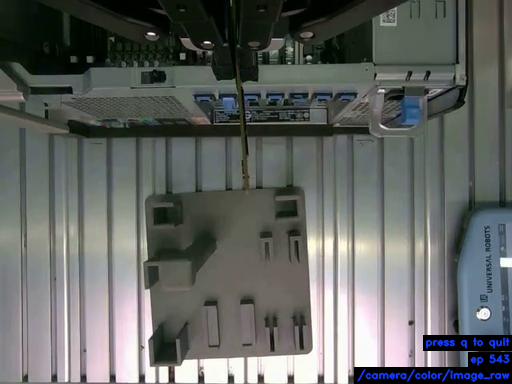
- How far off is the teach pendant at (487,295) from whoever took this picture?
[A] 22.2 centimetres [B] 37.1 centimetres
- B
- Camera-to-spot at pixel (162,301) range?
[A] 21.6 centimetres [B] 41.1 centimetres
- B
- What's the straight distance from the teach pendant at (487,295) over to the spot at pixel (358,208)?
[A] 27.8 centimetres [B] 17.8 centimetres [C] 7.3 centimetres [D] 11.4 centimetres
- B
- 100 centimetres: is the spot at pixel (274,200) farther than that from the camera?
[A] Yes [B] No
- B
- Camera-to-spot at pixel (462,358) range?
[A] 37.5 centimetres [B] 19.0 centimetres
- A
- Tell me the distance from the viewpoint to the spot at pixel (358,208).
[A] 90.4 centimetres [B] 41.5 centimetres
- B
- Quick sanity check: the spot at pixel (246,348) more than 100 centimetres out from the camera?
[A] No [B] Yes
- A
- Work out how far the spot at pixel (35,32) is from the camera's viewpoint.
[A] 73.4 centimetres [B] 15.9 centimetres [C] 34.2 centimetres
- C
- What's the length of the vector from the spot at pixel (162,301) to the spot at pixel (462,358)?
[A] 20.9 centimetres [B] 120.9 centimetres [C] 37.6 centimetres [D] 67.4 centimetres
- C
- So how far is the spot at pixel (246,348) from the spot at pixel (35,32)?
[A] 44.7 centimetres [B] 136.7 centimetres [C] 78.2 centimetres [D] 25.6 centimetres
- A
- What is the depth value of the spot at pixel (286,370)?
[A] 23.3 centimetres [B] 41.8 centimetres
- B
